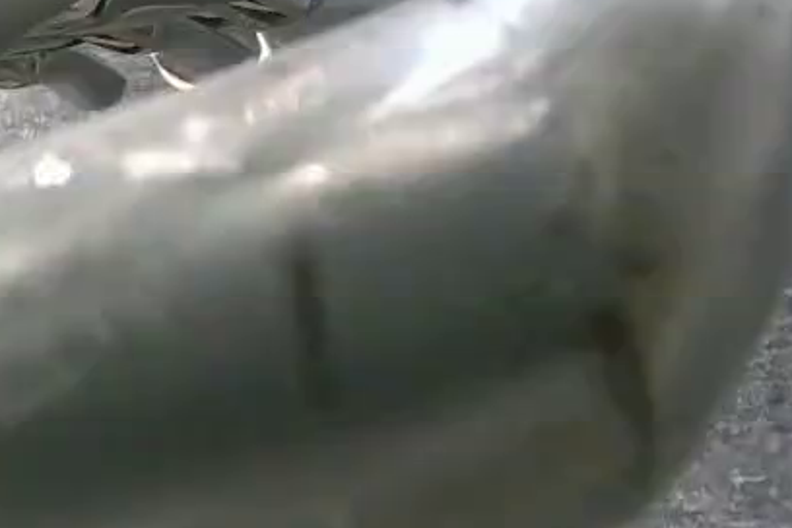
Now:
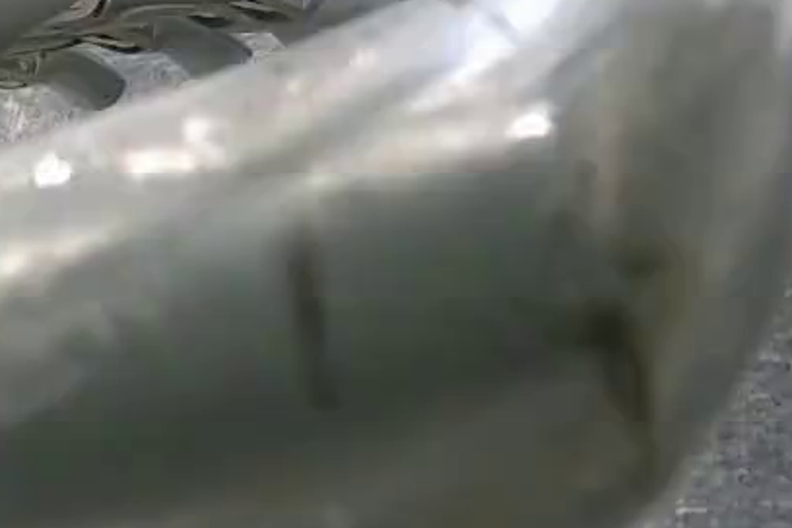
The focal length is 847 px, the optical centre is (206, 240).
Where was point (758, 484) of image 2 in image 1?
out of view
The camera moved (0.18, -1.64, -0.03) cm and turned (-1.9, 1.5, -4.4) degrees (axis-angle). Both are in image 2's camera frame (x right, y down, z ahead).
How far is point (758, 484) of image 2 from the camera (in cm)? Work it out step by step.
Same point in image 1: out of view, so can't triangulate
Depth ≈ 52.1 cm
